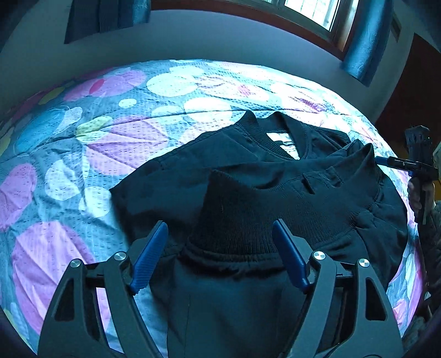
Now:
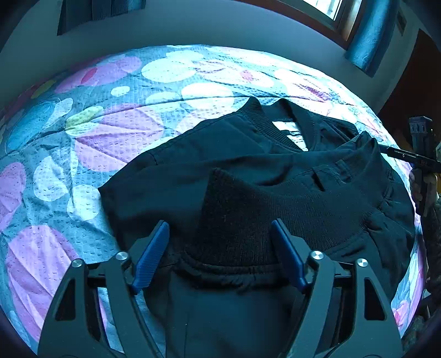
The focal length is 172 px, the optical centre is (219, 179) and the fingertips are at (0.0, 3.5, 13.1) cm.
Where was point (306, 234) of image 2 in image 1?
[297, 232]
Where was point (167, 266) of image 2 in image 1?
[171, 255]
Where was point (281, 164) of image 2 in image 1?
[274, 170]
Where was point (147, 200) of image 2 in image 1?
[154, 200]
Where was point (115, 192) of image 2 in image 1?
[125, 193]
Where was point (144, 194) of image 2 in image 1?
[152, 195]
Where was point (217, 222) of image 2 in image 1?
[216, 218]
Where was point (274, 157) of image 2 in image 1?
[267, 165]
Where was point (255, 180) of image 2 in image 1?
[250, 184]
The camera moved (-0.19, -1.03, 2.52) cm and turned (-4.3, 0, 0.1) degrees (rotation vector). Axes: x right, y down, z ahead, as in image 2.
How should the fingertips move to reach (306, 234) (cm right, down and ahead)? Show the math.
In image 1: (297, 232)
Lens distortion: too large to triangulate
Estimated depth ≈ 12.2 cm
Right of the camera ≈ 7.1 cm
Down from the camera ≈ 4.5 cm
Offset = (right, down, depth) − fingertips = (7.1, 4.5, 12.2) − (0.0, 3.5, 13.1) = (7.1, 1.0, -0.9) cm
Is that point where the fingertips would close? no
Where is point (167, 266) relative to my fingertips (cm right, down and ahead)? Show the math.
In image 1: (171, 255)
Lens distortion: too large to triangulate
Estimated depth ≈ 11.3 cm
Right of the camera ≈ -3.9 cm
Down from the camera ≈ 6.6 cm
Offset = (right, down, depth) − fingertips = (-3.9, 6.6, 11.3) − (0.0, 3.5, 13.1) = (-3.9, 3.1, -1.8) cm
Is that point where the fingertips would close? no
